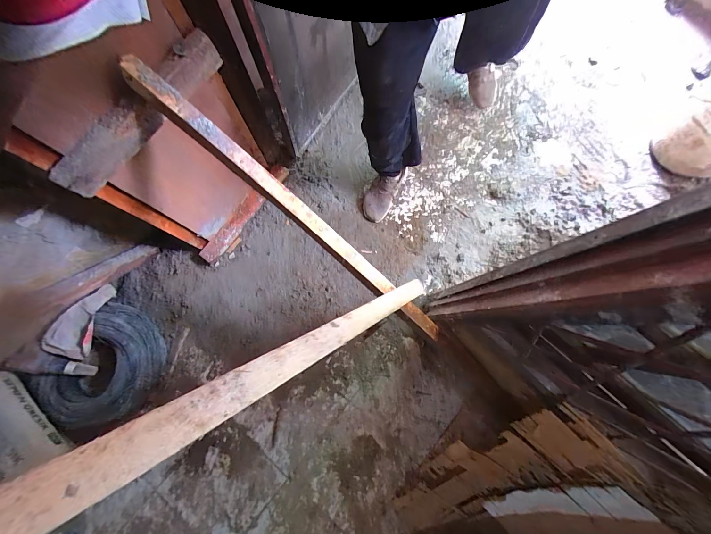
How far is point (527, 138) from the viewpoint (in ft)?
4.07

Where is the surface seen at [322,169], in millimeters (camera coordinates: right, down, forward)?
(-133, -390, 1204)

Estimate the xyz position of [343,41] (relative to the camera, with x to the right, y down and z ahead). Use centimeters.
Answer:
(-3.9, -75.5, 100.8)

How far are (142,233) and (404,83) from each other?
99.7 centimetres

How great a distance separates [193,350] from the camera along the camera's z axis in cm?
104.4

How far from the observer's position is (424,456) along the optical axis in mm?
980

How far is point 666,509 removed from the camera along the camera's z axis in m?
0.48

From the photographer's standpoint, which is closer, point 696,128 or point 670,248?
point 670,248

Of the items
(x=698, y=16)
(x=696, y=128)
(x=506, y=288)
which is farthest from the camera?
(x=698, y=16)

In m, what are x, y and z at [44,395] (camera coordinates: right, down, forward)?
(-0.939, 0.386, 0.907)

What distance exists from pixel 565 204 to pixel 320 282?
99.4 cm

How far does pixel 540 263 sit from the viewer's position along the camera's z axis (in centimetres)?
43.4

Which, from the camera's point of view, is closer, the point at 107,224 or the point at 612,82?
the point at 107,224

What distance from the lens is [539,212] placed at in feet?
3.85

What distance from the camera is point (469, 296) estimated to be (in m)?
0.67

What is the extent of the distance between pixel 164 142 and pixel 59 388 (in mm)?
844

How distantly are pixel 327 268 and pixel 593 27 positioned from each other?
1.58m

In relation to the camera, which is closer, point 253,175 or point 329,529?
point 253,175

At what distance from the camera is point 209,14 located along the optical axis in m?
0.69

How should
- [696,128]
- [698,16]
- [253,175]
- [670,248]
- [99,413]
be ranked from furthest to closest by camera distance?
1. [698,16]
2. [696,128]
3. [99,413]
4. [253,175]
5. [670,248]

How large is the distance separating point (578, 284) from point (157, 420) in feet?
1.33

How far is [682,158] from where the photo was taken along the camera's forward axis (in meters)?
1.11

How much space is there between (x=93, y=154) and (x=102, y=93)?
0.11 meters
